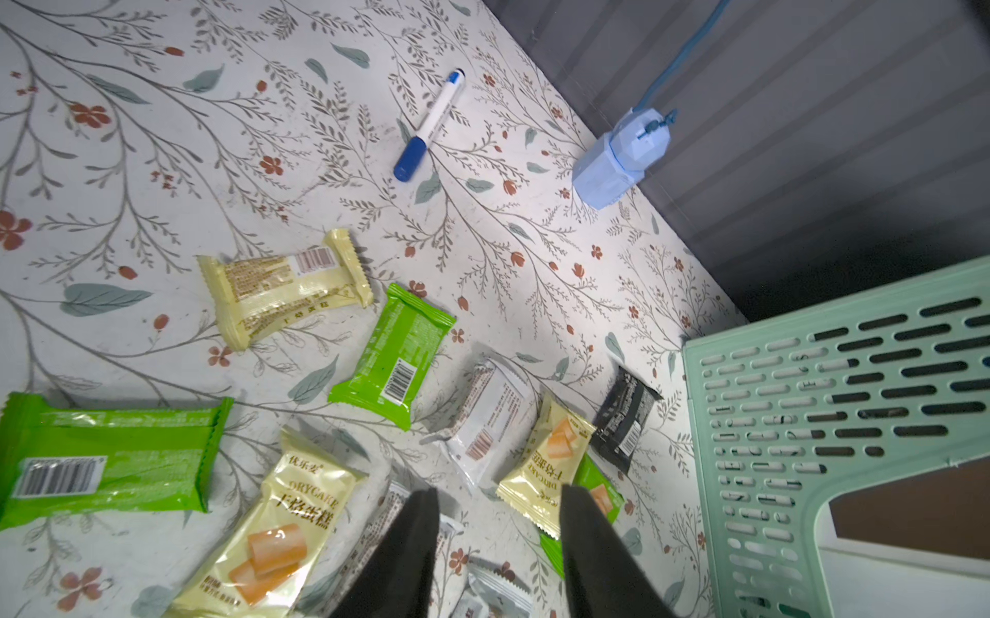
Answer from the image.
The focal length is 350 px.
> Which side of the pale yellow cookie packet seen at column 266, row 292 needs a block so the black packet seen at column 620, row 419 can't slide sideways into it, right or left, from the camera's view?
Right
> If the photo were flipped upside down, which of the black packet seen at column 620, row 419 or the pale yellow cookie packet seen at column 266, row 292 would end up nearer the top edge?
The black packet
> Someone faces the lens and wants the pale yellow cookie packet seen at column 266, row 292. Starting from the black packet seen at column 620, row 419, which way should they reach, their left or right?
Right
